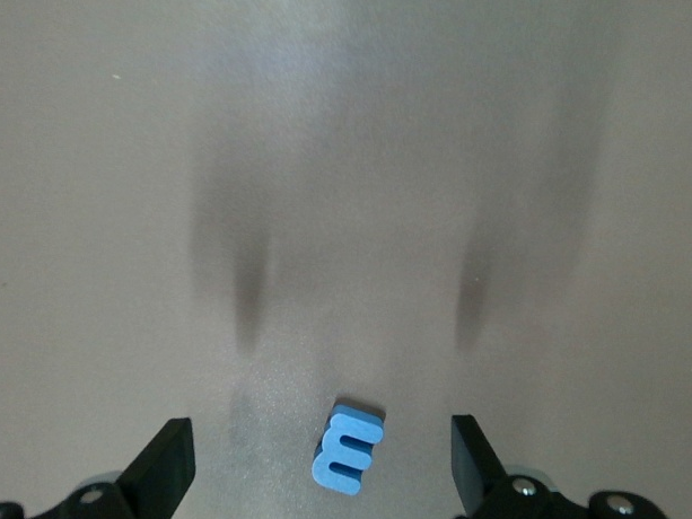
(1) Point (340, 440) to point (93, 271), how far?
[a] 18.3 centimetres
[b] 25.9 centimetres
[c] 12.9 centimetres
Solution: c
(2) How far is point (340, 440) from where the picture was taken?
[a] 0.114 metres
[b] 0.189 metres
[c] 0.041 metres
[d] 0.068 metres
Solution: b
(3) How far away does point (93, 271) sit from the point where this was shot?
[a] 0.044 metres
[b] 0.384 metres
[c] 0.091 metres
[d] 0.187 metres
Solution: d
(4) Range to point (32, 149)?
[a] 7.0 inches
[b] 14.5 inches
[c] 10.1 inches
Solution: a
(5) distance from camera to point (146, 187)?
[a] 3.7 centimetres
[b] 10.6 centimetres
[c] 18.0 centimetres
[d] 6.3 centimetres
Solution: c
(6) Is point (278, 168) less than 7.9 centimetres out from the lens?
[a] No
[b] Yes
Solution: a
